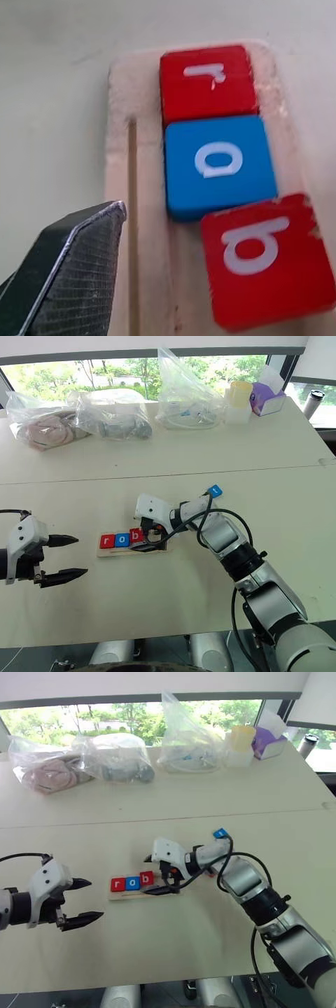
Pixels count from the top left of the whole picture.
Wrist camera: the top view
What is the depth value of the wooden tray at (140, 281) in mm? Format: JSON
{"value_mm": 108}

Test: the red block at (267, 258) width greater than 20 mm? Format: JSON
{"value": true}

How far away does the blue block at (218, 162) sit from the point where this was shot in mm? Format: JSON
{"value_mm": 123}

What's the depth to the red block at (267, 258) in mm? Format: JSON
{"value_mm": 104}

